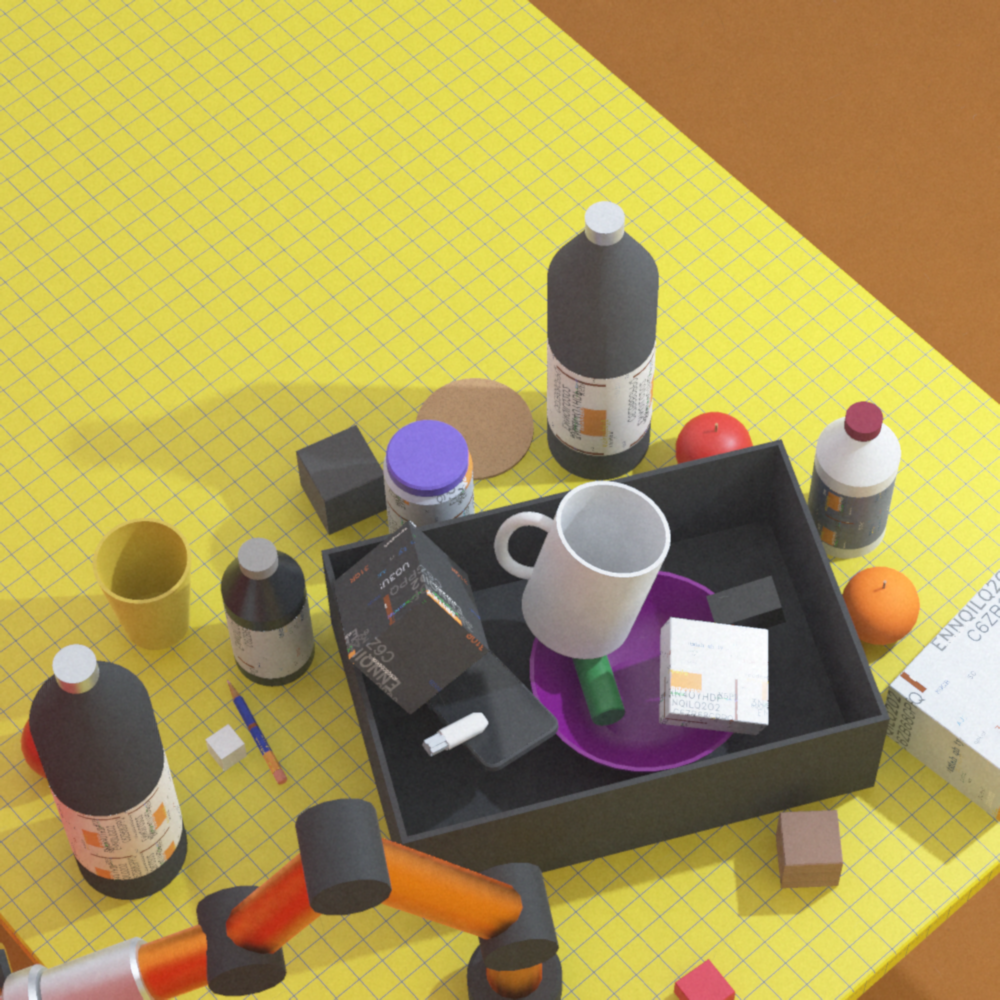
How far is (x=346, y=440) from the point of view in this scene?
2.33 m

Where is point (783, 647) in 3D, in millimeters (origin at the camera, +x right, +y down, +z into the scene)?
(231, 120, 2282)

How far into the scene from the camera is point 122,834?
207.7 cm

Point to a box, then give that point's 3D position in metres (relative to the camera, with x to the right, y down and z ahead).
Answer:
(409, 617), at (-0.067, 0.087, 2.078)

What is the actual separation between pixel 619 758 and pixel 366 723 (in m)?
0.21

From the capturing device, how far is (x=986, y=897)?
285.1cm

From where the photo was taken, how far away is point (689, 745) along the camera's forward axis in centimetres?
222.2

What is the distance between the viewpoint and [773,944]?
7.062ft

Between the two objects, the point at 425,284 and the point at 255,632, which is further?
the point at 425,284

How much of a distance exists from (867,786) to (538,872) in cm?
33.1

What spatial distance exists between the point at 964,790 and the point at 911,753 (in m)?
0.05

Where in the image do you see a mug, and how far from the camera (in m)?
(582, 592), 2.132 m

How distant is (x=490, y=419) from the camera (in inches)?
94.44

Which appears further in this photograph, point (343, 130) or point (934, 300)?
point (934, 300)

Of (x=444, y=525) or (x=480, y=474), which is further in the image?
(x=480, y=474)

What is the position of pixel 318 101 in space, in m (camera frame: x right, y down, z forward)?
(-0.167, -0.368, 2.586)

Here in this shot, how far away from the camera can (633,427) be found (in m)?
2.32

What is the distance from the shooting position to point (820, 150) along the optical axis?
3.35 meters

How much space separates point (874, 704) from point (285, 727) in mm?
474
